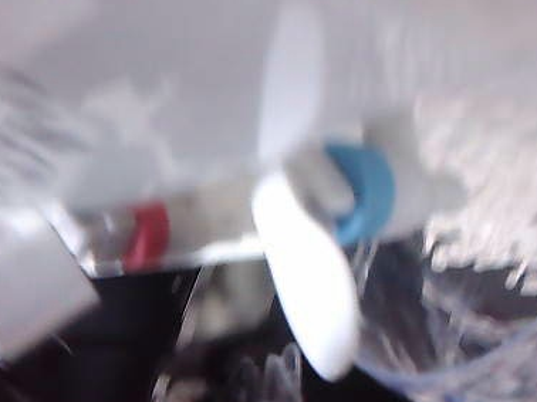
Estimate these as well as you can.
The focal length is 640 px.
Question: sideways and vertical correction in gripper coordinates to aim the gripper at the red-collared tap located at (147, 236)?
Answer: left 0.05 meters, down 0.07 meters

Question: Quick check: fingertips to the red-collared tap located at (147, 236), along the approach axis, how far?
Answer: 0.10 meters

